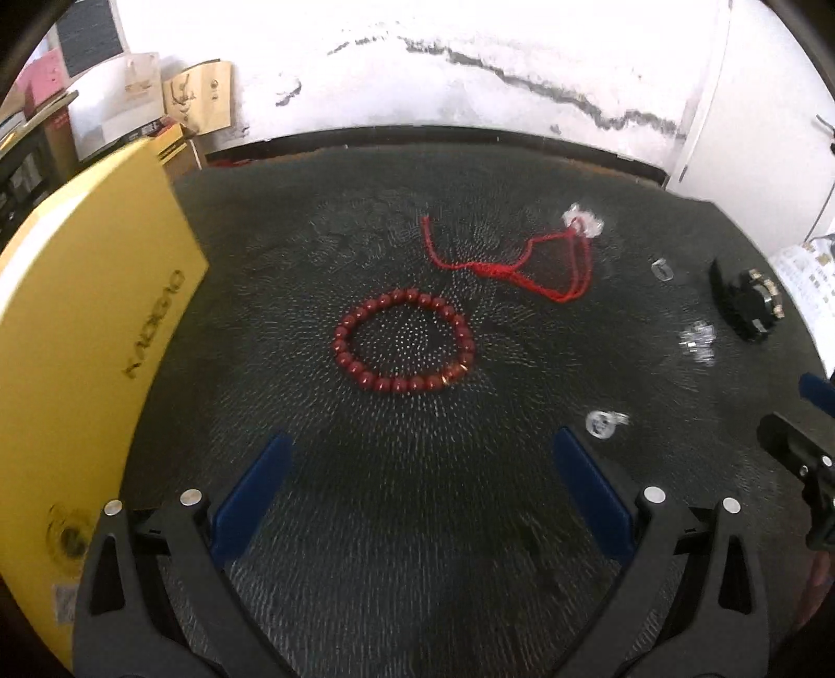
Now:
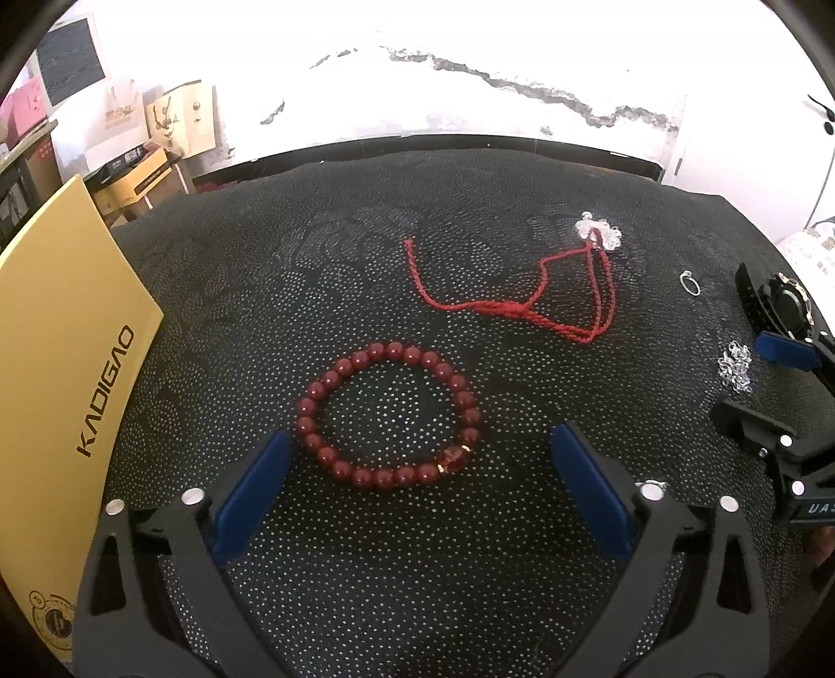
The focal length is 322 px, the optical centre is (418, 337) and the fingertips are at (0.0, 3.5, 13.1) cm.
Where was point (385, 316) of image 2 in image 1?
[404, 272]
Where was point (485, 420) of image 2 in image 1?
[478, 351]
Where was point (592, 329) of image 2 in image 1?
[567, 294]
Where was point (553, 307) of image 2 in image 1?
[537, 275]
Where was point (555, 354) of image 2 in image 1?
[536, 310]
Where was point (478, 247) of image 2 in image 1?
[480, 227]
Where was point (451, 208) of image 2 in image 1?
[458, 195]
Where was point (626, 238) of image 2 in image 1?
[607, 229]
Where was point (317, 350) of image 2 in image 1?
[349, 294]
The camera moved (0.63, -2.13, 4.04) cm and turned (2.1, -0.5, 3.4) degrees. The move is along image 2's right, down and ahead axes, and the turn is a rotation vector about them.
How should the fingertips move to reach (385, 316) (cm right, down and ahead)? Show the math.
Match in image 1: (404, 272)
Lens distortion: small
Corrected for the turn = (404, 272) rotated by (-2.1, 0.5, -3.4) degrees = (403, 285)
Shift in y = 285 − 316 = -31 px
Pixels from centre = 285 − 337 = -52 px
Depth = (focal length × move down − pixels from centre × move ahead) / shift = (322 × (-2.13) − (-52) × 4.04) / (-31) = (-685.86 − (-210.08)) / (-31) = -475.78 / (-31) = 15.3 cm
Right of the camera = (x − centre x) × depth / focal length = (385 − 418) × 15.3 / 322 = -1.6 cm
Down from the camera = (y − centre y) × depth / focal length = (316 − 337) × 15.3 / 322 = -1.0 cm
Offset = (right, down, depth) − fingertips = (-1.6, -1.0, 15.3) − (0.0, 3.5, 13.1) = (-1.6, -4.5, 2.2) cm
Between the fingers? no
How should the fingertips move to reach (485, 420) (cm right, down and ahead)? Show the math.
Match in image 1: (478, 351)
Lens distortion: small
Corrected for the turn = (478, 351) rotated by (-2.1, 0.5, -3.4) degrees = (482, 359)
Shift in y = 359 − 420 = -61 px
Pixels from centre = 359 − 337 = 22 px
Depth = (focal length × move down − pixels from centre × move ahead) / shift = (322 × (-2.13) − 22 × 4.04) / (-61) = (-685.86 − 88.88) / (-61) = -774.74 / (-61) = 12.7 cm
Right of the camera ≈ 2.8 cm
Down from the camera ≈ 3.4 cm
Offset = (right, down, depth) − fingertips = (2.8, 3.4, 12.7) − (0.0, 3.5, 13.1) = (2.8, -0.1, -0.4) cm
Between the fingers? maybe
